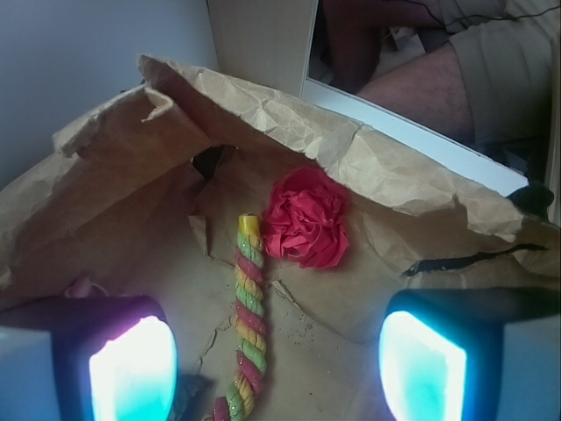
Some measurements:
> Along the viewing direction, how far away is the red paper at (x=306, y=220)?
around 172mm
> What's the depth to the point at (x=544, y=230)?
around 79mm
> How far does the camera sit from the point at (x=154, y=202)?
around 203mm
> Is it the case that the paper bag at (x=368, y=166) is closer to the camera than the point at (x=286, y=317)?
yes
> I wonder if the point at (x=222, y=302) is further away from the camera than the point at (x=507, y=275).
yes
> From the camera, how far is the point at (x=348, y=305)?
around 191mm
